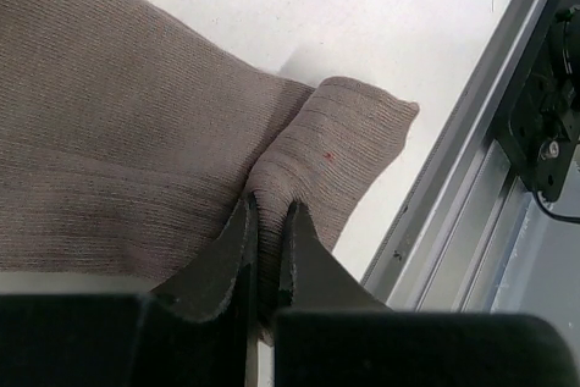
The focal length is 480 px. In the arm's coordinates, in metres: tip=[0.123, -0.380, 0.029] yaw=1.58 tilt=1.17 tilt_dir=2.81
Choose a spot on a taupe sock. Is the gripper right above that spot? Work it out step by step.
Taupe sock: at (67, 103)
Spot straight below the gripper: (243, 213)
Offset right in the picture: about -0.061 m
Offset up in the picture: about 0.026 m
Picture right, in the arm's axes = (cos(yaw), sin(yaw)) = (cos(1.58), sin(1.58)) = (-0.009, 1.000)
Picture up, in the arm's axes = (-sin(yaw), cos(yaw)) = (-1.000, -0.009)
Move = offset right * picture right + offset up * picture up = -0.061 * (-0.009, 1.000) + 0.026 * (-1.000, -0.009) = (-0.025, -0.061) m
Target = tip + move = (0.123, -0.380) + (-0.025, -0.061) = (0.098, -0.441) m
Distance to move = sqrt((-0.025)^2 + (-0.061)^2) = 0.066 m
Lined up (within 0.02 m)? 0.066 >= 0.02, so no
